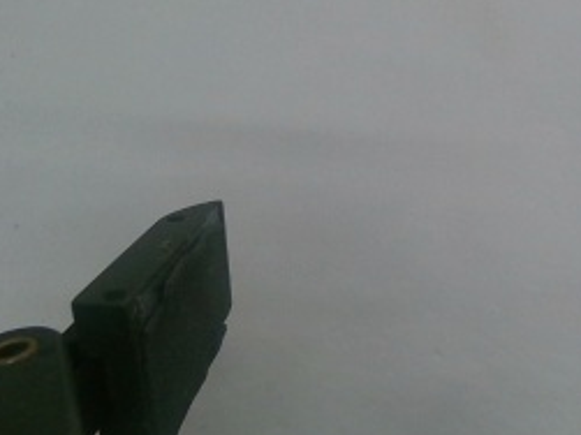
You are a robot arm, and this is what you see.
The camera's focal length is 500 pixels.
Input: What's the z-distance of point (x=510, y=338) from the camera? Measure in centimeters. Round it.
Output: 13 cm
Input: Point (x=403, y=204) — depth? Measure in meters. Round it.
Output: 0.16 m
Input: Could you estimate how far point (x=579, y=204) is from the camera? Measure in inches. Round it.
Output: 6 in
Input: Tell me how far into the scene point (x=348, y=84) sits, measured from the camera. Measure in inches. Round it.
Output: 7 in
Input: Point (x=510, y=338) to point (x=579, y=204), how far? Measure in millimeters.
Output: 60 mm
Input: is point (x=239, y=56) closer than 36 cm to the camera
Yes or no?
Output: Yes
